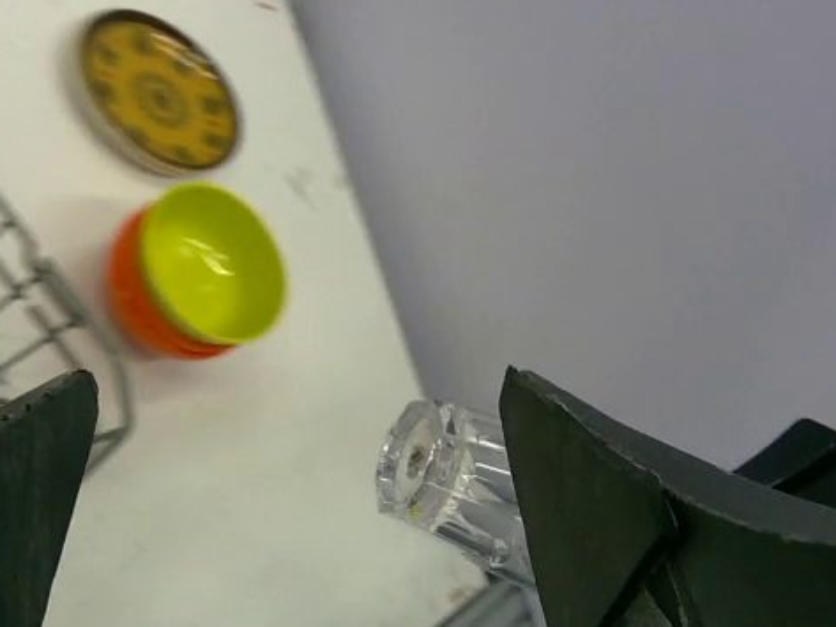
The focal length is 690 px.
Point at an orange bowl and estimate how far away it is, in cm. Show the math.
Pixel: (145, 324)
Opposite edges: (114, 242), (191, 359)
Size in the image = √((191 - 114)² + (359 - 242)²) = 140 px
Real size ≈ 8.8 cm
Distance = focal length × real size / size in the image = 690 × 8.8 / 140 = 43.4 cm
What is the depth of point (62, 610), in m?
0.382
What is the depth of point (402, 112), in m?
0.777
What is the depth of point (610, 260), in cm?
65.2
